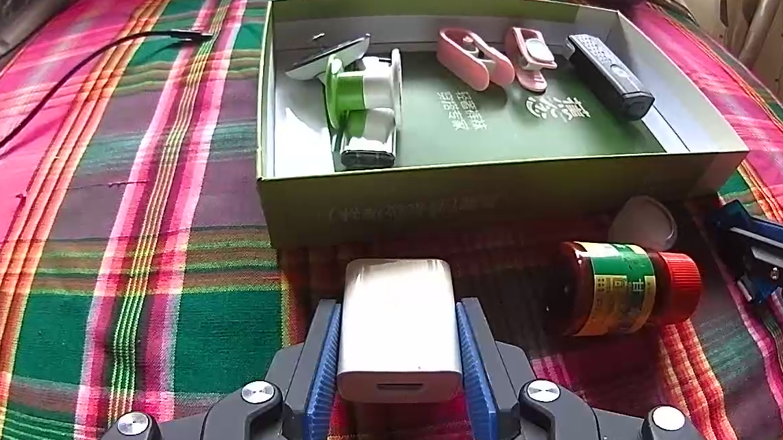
**6 centimetres: is the white charger wider than that?
[A] Yes
[B] No**
B

**Estimate depth: the white charger.
[A] 4.4 centimetres
[B] 6.8 centimetres
[C] 10.6 centimetres
[D] 2.8 centimetres**
C

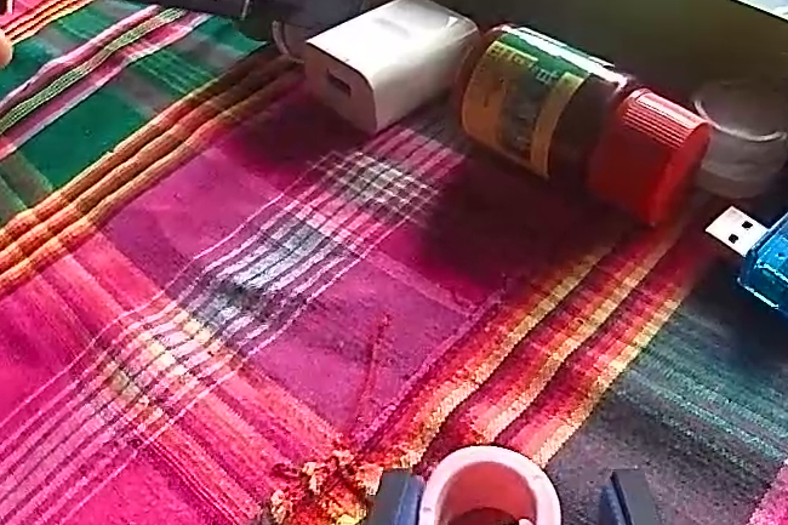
**Estimate depth: the pink clip near <479, 479>.
[A] 55.4 centimetres
[B] 120.0 centimetres
[C] 25.6 centimetres
[D] 11.8 centimetres**
D

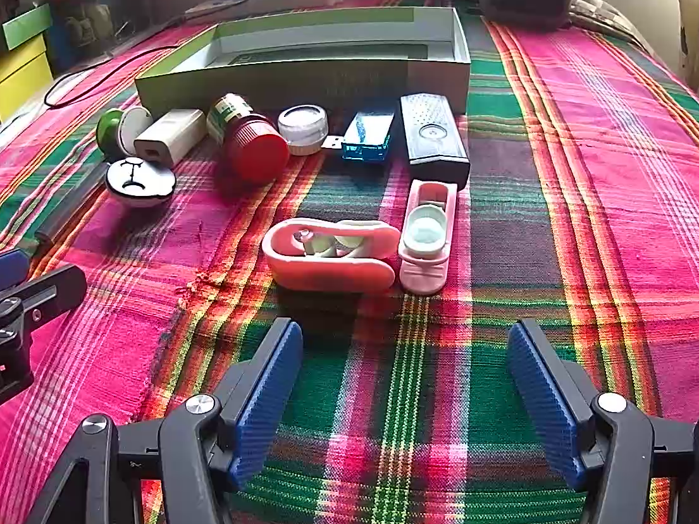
**Estimate depth: the black remote.
[A] 24.3 centimetres
[B] 16.7 centimetres**
B

